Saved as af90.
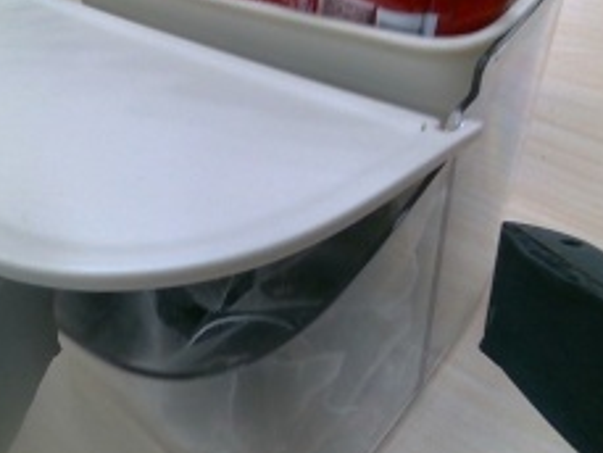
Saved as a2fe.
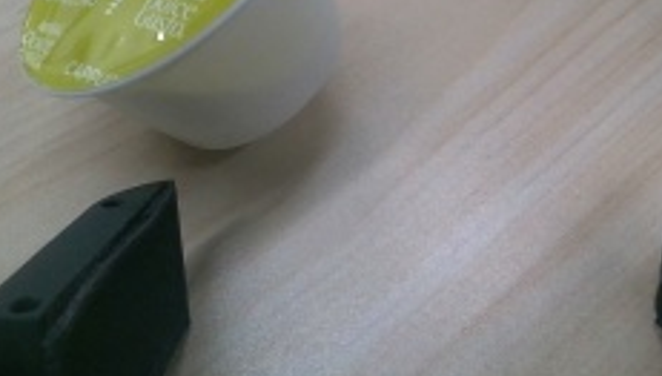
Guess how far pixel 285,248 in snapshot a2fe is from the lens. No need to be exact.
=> It's roughly 11 cm from the lens.
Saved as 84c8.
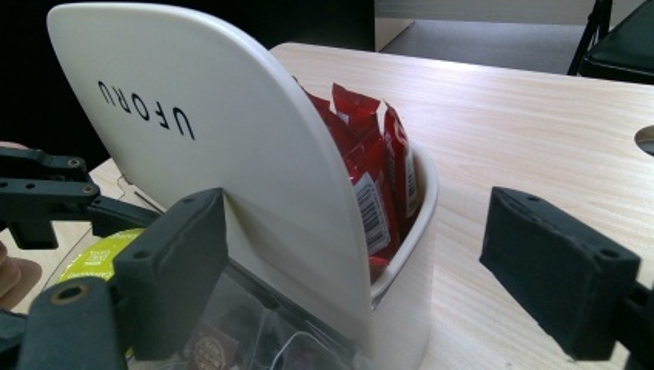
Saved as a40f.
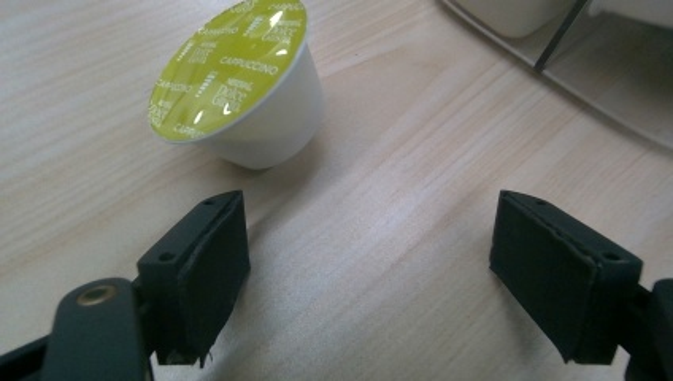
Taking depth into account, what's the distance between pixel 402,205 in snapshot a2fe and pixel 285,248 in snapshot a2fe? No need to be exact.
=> Around 2 cm.
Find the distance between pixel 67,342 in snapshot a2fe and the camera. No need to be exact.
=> Looks like 6 cm.
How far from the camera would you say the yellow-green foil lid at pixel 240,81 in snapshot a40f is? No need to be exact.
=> It's 9 cm away.
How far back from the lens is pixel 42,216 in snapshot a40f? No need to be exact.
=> Estimated at 11 cm.
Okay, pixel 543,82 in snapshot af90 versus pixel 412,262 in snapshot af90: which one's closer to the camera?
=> Pixel 412,262 in snapshot af90 is nearer the lens.
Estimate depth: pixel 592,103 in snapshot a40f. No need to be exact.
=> I'd estimate 13 cm.
